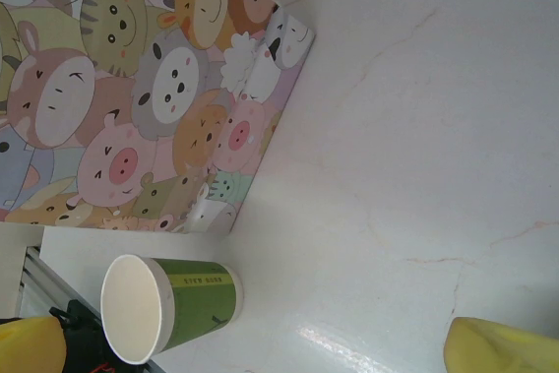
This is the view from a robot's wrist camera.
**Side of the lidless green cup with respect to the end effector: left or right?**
left

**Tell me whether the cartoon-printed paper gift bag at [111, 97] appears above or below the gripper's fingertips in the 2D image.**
above

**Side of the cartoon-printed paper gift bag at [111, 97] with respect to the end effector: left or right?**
left

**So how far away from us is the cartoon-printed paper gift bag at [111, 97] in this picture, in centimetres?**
22.0

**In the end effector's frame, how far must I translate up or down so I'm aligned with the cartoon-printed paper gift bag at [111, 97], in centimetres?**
up 2.5

